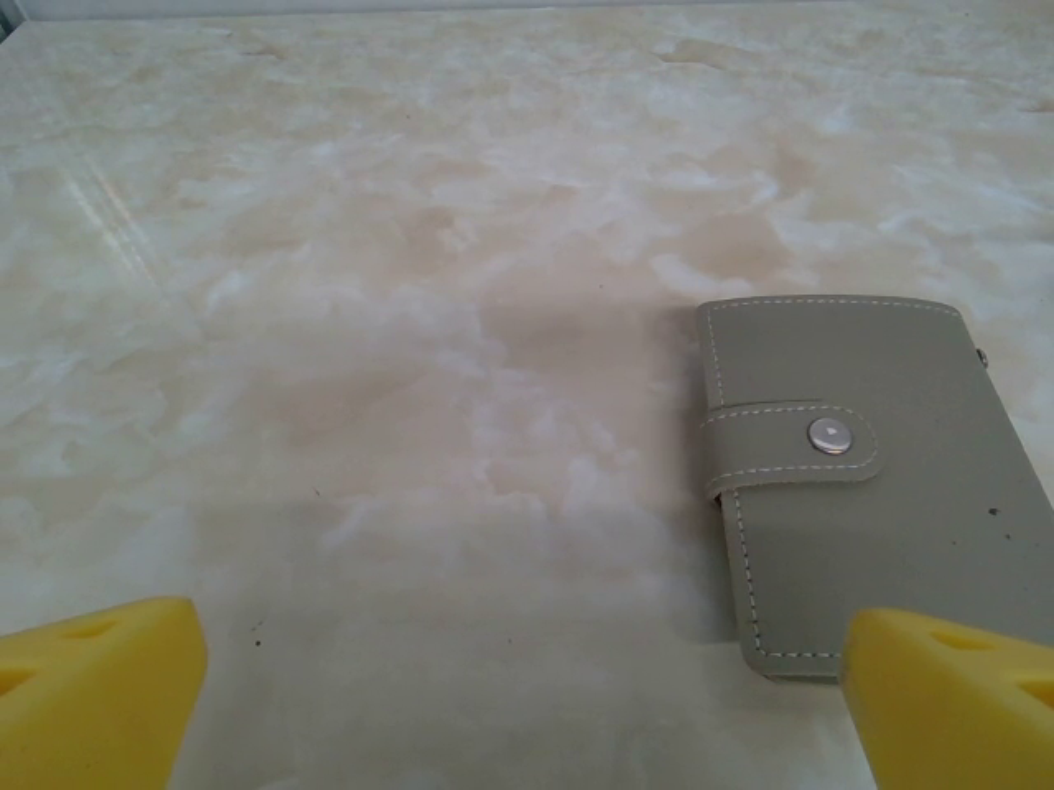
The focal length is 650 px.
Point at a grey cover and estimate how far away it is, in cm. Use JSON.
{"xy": [873, 478], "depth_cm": 15.1}
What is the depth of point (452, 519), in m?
0.169
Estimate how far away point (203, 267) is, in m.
0.230
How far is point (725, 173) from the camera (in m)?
0.255
